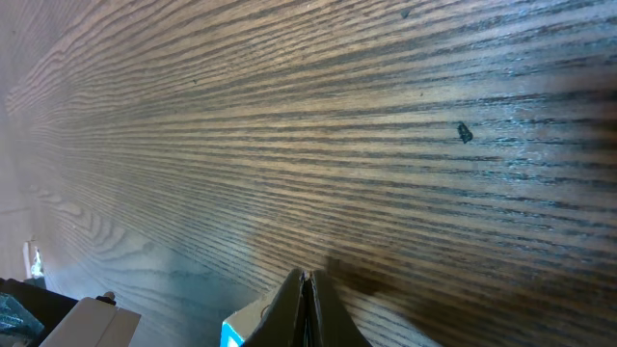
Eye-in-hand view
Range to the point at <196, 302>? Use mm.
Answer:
179 millimeters
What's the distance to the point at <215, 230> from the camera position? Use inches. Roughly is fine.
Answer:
6 inches
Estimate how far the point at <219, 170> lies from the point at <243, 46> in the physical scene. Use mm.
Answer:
54 millimeters
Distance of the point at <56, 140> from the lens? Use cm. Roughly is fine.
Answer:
35 centimeters
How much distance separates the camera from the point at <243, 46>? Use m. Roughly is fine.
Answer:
0.11 meters
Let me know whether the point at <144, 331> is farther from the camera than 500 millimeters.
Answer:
No
